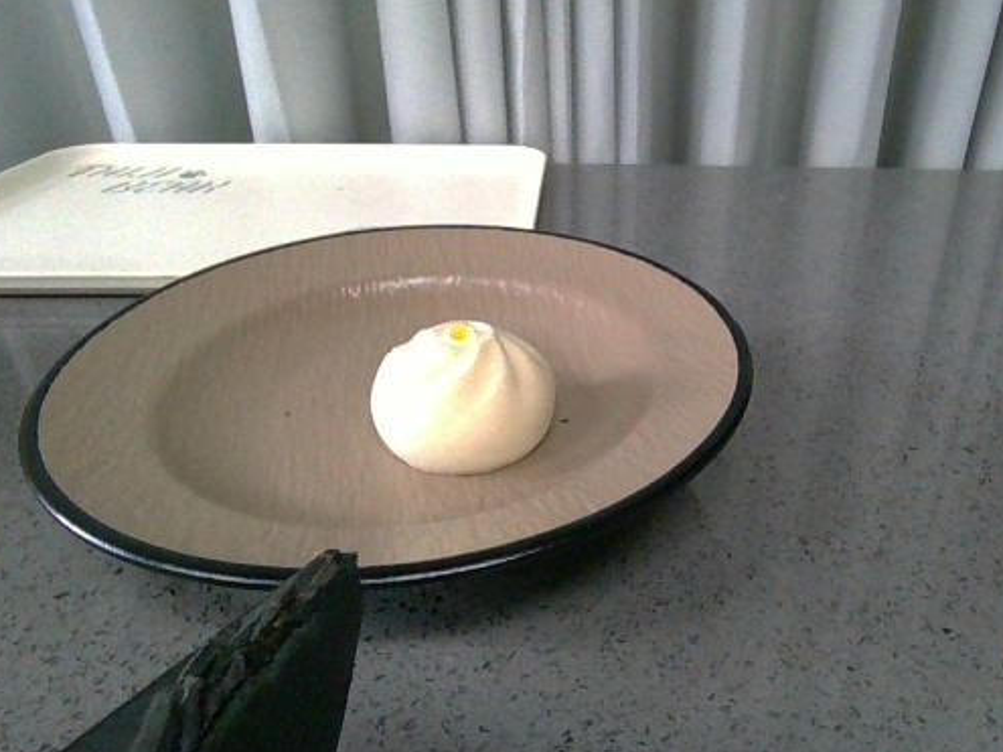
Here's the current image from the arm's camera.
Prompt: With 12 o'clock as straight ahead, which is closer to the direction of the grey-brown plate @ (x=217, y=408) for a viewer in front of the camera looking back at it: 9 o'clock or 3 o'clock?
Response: 3 o'clock.

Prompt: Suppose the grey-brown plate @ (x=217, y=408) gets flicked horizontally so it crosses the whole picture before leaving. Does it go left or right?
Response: Right.

